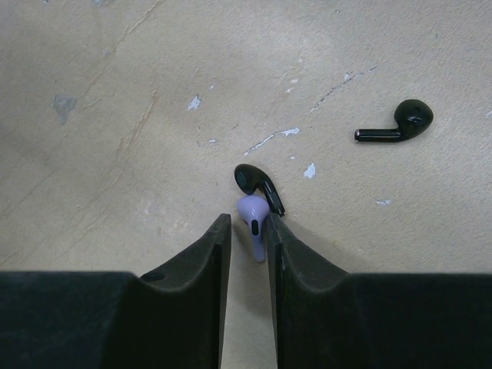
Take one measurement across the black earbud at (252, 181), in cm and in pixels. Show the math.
True size ≈ 2.7 cm
Endpoints: (234, 169), (280, 199)
Size in pixels = √((280 − 234)² + (199 − 169)²) = 55 px
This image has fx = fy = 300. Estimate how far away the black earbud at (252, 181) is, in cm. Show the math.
Depth = focal length × true size ÷ size in pixels = 300 × 2.7 ÷ 55 = 14.7 cm
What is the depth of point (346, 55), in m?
0.144
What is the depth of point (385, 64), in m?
0.140
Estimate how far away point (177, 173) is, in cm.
16.5
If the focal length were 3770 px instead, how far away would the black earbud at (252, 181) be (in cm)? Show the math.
Depth = focal length × true size ÷ size in pixels = 3770 × 2.7 ÷ 55 = 185.1 cm
